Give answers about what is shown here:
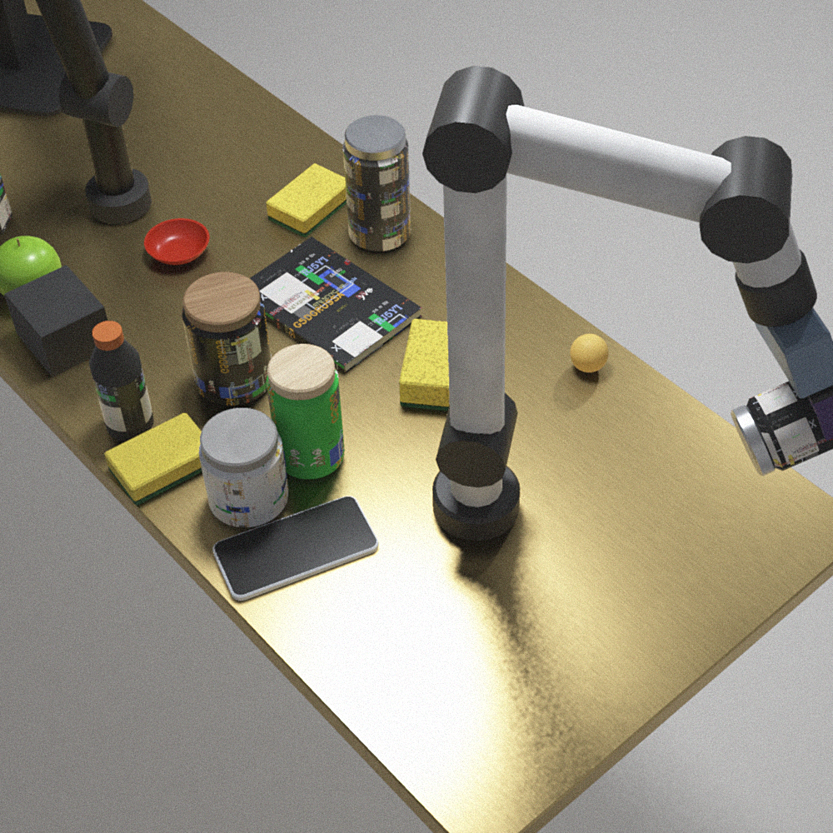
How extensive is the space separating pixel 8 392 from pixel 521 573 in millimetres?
1730

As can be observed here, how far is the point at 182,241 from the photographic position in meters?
1.775

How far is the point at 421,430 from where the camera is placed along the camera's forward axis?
156.5 cm

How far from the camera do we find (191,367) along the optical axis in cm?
163.5

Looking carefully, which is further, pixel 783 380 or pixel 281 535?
pixel 783 380

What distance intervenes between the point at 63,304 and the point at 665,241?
1.821 m

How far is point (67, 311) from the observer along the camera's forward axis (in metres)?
1.607

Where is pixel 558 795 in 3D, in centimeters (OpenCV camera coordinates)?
(12.5, 33.5, 127.5)

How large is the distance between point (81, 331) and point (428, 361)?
0.391 meters

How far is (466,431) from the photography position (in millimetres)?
1367

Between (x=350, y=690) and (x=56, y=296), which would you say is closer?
(x=350, y=690)

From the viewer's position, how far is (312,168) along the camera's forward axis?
1826 mm

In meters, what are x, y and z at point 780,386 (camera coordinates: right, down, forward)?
(0.324, -0.027, 1.286)

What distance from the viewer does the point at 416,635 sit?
4.557ft

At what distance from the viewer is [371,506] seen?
1496mm

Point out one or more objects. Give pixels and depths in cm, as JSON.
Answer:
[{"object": "box", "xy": [56, 319], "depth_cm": 160.0}, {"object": "sponge", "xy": [308, 201], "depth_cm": 178.3}]

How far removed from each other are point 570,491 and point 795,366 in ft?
1.238
